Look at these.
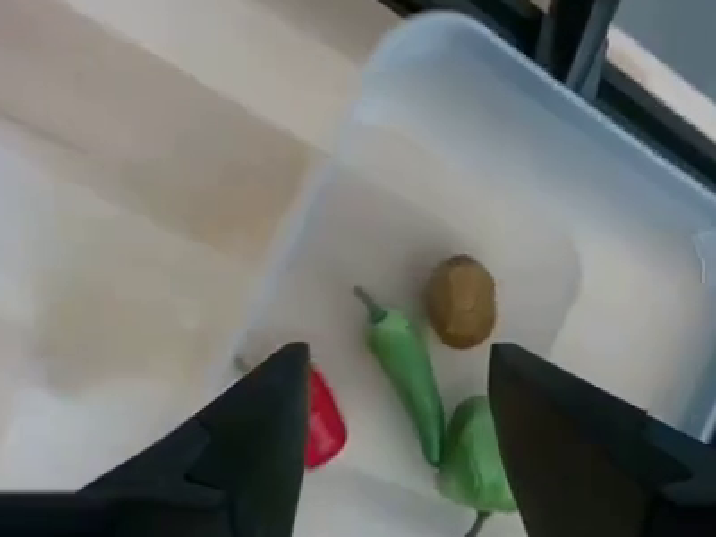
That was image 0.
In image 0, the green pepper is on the right.
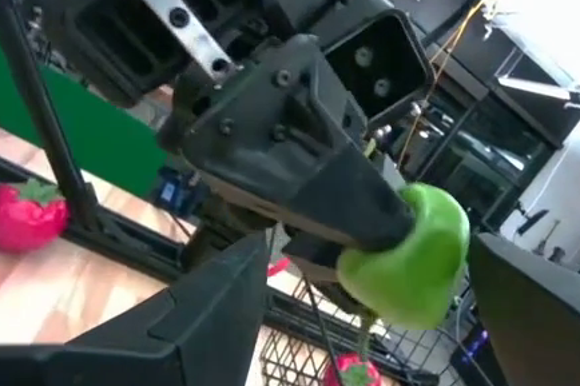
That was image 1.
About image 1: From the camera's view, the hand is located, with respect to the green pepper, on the left.
